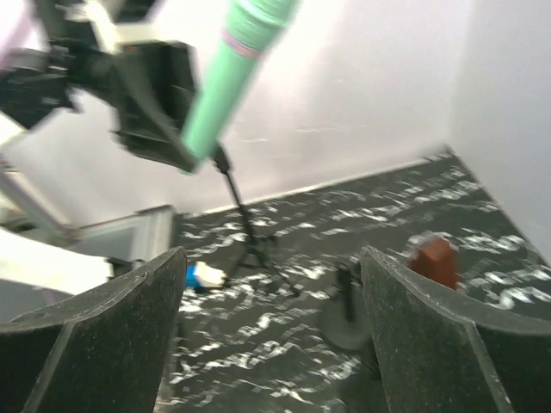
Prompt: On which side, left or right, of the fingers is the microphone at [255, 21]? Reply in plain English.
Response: Aligning the TCP with the microphone at [255, 21] requires a shift to the left.

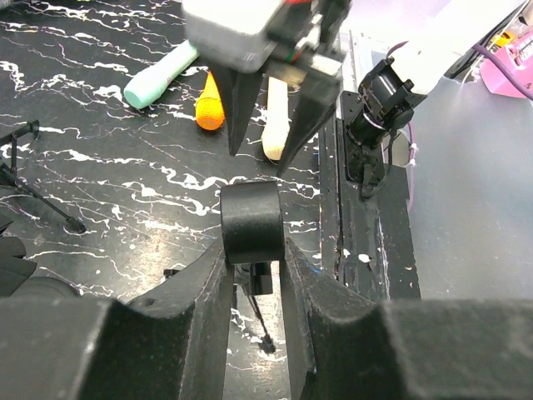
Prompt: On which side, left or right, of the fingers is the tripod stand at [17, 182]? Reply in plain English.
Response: Aligning the TCP with the tripod stand at [17, 182] requires a shift to the left.

